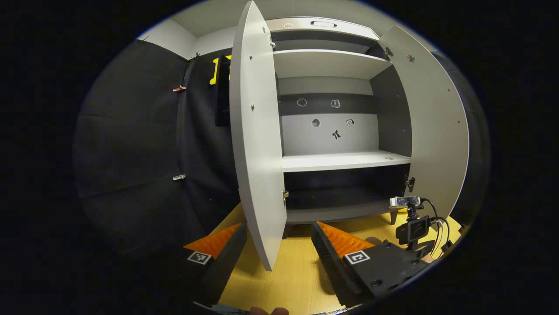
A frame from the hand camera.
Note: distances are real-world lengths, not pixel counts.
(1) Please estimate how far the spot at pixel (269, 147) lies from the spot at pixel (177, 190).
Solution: 88.5 cm
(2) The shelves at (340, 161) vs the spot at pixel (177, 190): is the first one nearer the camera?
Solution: yes
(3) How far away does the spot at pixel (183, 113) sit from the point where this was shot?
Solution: 79.8 cm
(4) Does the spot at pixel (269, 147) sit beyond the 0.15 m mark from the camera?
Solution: yes
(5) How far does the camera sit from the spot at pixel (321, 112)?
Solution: 60.4 cm
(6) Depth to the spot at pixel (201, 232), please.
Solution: 85.5 cm
